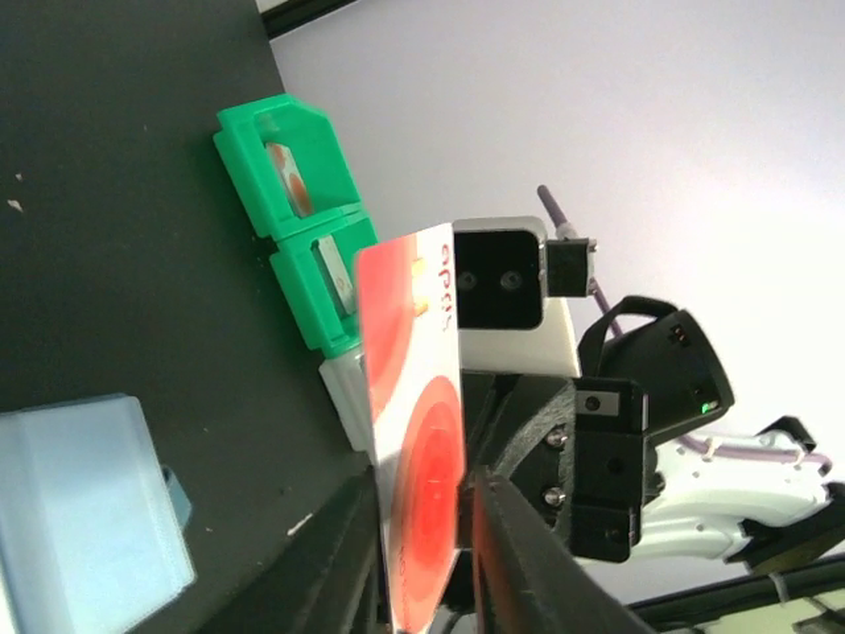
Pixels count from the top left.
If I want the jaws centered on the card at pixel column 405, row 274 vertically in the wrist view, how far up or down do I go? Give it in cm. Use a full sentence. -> In the gripper's frame, the card at pixel column 405, row 274 sits relative to its pointing line, up or down, at 3.9cm up.
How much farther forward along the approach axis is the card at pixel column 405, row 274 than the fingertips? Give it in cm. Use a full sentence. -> The axial distance from the jaws to the card at pixel column 405, row 274 is 1.5cm.
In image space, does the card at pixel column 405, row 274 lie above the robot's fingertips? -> Yes.
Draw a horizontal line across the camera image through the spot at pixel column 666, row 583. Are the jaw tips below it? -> No.
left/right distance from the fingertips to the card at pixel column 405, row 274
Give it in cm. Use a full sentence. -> The left/right gap between the gripper fingers and the card at pixel column 405, row 274 measures 0.4cm to the left.
